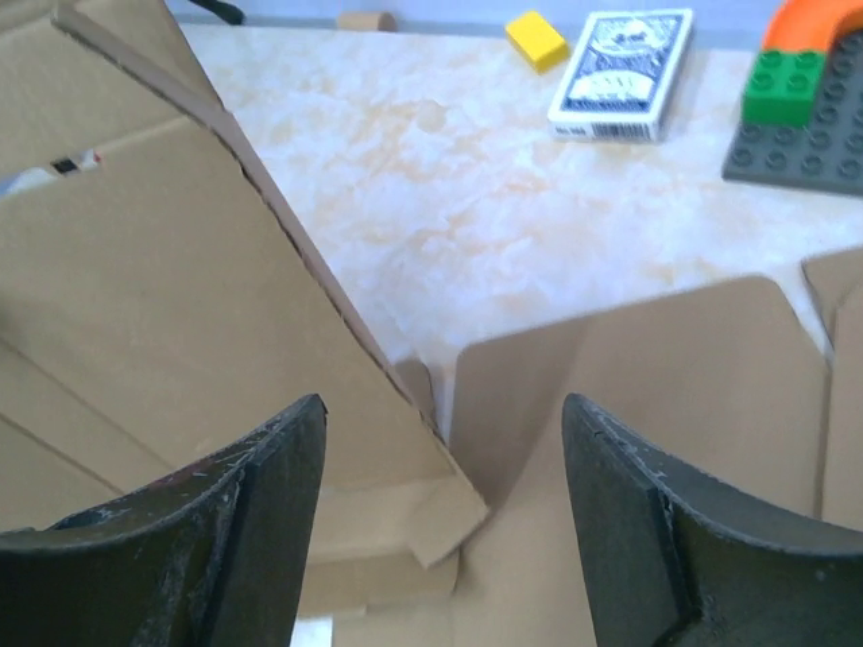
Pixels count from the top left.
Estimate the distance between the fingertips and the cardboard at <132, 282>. 11.8 cm.
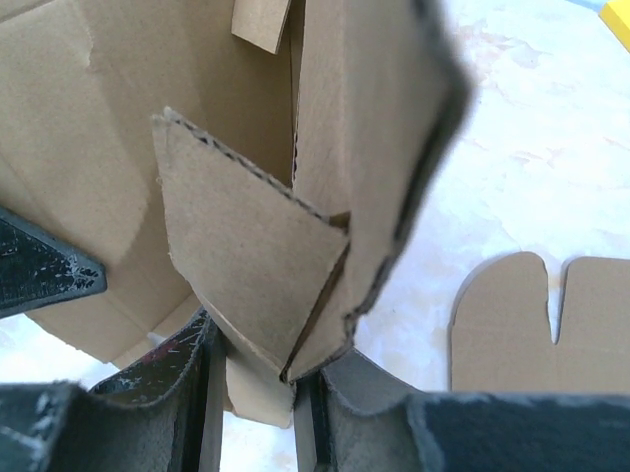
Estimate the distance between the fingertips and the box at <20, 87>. 10.9 cm.
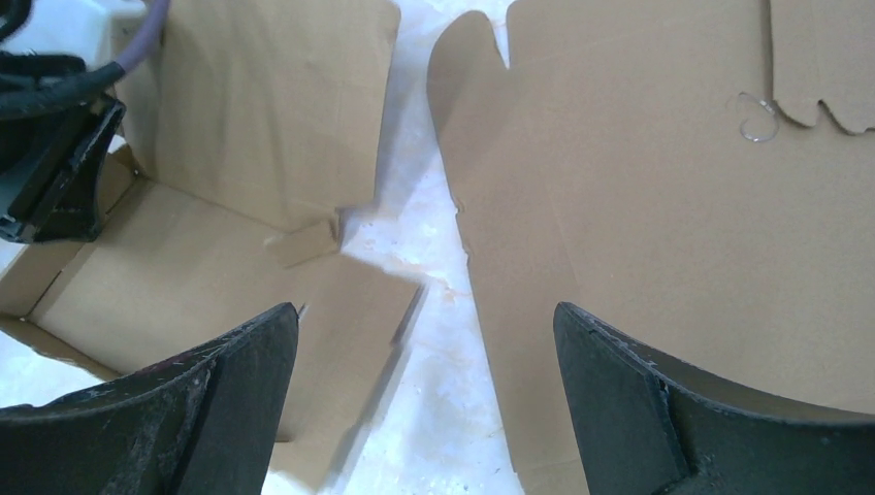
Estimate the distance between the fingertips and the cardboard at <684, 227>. 18.2 cm.
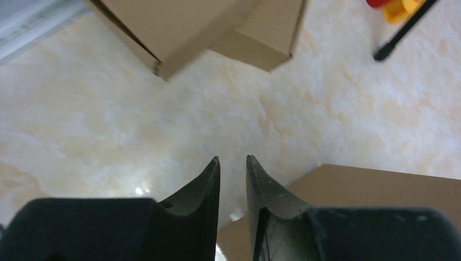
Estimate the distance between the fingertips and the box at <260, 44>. 13.9 cm.
